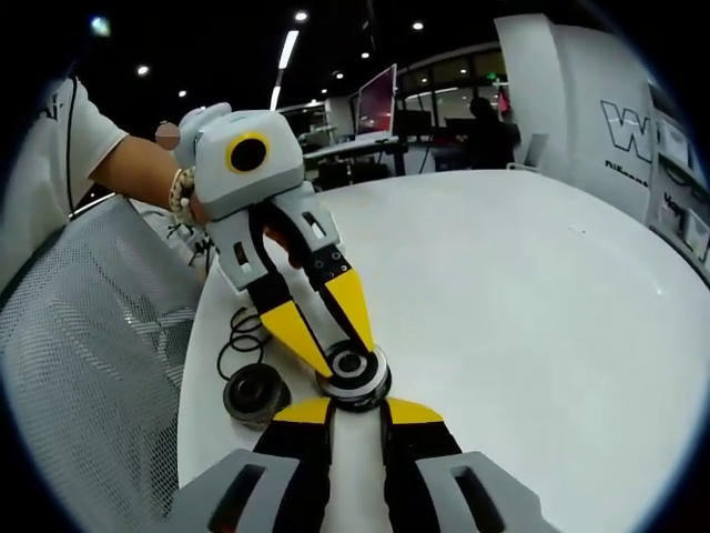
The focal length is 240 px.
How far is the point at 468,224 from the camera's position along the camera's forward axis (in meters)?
0.306

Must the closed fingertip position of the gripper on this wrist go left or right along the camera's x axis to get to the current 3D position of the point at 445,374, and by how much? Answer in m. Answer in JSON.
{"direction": "right", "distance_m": 0.051}

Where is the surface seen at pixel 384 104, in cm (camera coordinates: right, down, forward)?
(7.7, -52.1, 53.8)

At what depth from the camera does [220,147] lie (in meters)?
0.098

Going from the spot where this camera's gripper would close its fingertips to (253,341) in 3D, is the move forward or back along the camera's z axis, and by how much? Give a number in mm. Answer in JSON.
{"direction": "forward", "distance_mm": 52}

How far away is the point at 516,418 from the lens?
0.319 feet

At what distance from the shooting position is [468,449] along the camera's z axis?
92mm

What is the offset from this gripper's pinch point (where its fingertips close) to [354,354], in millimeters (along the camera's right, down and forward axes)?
(-6, -20, 6)

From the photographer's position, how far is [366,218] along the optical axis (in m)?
0.361

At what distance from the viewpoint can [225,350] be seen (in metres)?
0.170

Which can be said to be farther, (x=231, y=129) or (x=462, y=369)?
(x=462, y=369)

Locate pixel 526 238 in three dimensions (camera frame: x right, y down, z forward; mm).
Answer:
(235, -63, 262)

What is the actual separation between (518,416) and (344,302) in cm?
12.7

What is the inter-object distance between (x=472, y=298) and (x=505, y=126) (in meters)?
2.414

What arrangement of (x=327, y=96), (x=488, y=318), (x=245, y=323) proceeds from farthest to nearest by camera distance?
1. (x=327, y=96)
2. (x=245, y=323)
3. (x=488, y=318)

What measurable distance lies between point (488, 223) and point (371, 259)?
0.198 metres

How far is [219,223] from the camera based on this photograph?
13.4cm

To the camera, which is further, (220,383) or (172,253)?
(172,253)

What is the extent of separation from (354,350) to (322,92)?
5.642 meters

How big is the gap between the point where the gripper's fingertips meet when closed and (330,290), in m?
0.061

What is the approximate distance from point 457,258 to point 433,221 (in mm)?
108

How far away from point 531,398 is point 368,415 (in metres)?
0.104

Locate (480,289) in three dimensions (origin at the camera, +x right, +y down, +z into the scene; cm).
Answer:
(11.2, 0.5, 19.3)

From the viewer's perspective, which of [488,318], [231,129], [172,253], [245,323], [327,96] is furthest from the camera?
[327,96]

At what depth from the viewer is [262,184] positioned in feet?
0.420

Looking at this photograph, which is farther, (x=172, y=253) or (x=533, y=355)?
(x=172, y=253)

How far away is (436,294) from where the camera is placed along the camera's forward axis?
196 millimetres
